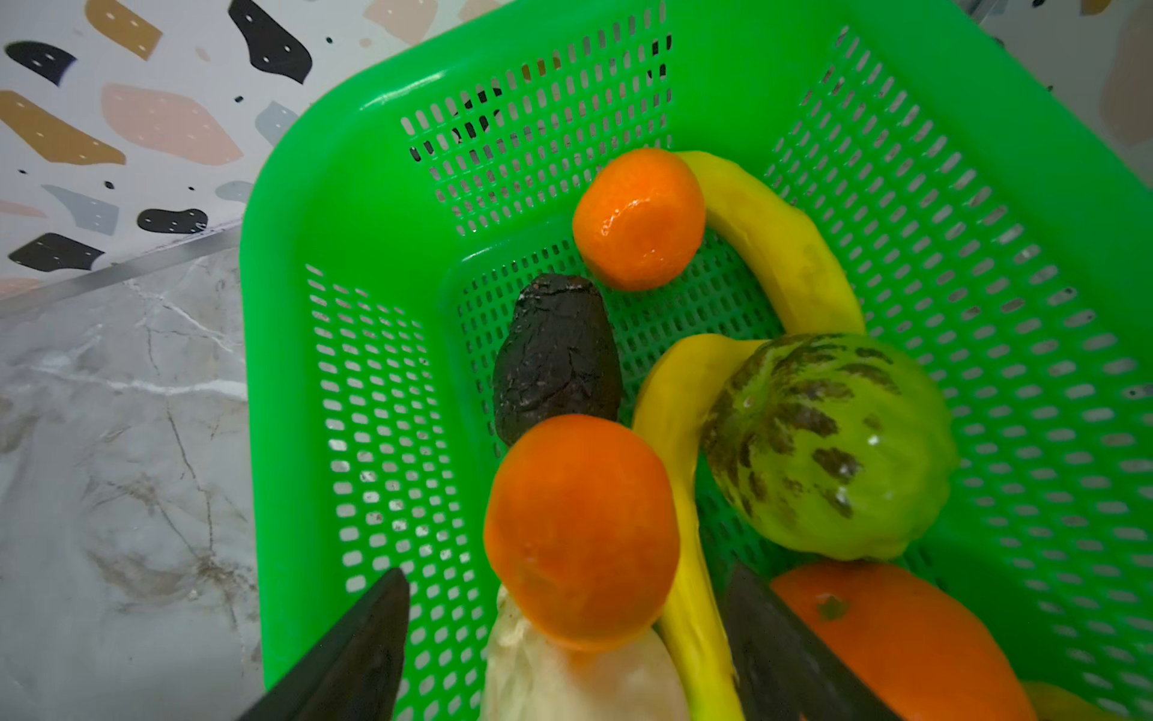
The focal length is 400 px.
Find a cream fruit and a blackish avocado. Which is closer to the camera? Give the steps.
Cream fruit: at (581, 681), depth ~ 11.9 cm
Blackish avocado: at (555, 355), depth ~ 16.0 cm
Depths: 11.9 < 16.0
Closer: cream fruit
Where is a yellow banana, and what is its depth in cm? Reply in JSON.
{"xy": [780, 250], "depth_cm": 18.6}
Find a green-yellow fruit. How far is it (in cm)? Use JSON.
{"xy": [830, 450], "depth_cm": 11.6}
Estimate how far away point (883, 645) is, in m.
0.111
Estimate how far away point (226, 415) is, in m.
0.249
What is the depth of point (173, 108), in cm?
23.8
